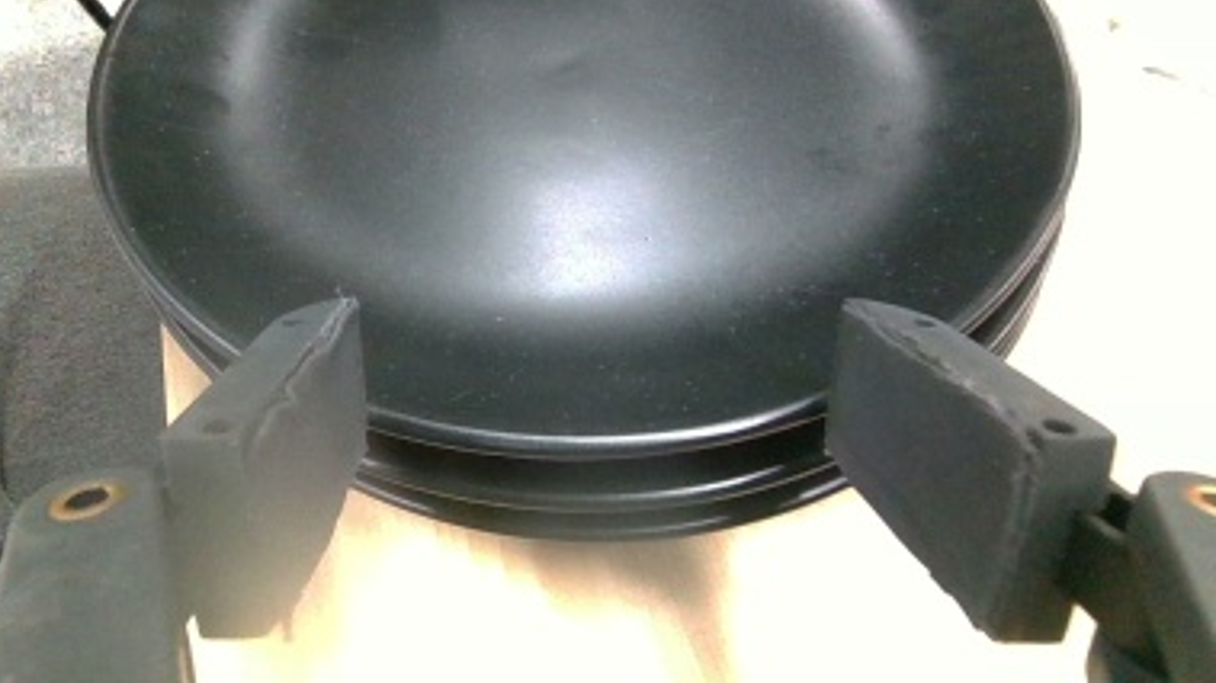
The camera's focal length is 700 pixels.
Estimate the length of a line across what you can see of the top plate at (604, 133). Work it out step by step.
Real size ≈ 19.7 cm
Opposite edges: (101, 185), (1066, 185)
Apparent size = 1066 − 101 = 965 px
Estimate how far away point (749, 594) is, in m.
0.13
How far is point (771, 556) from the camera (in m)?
0.14
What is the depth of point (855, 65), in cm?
18.9
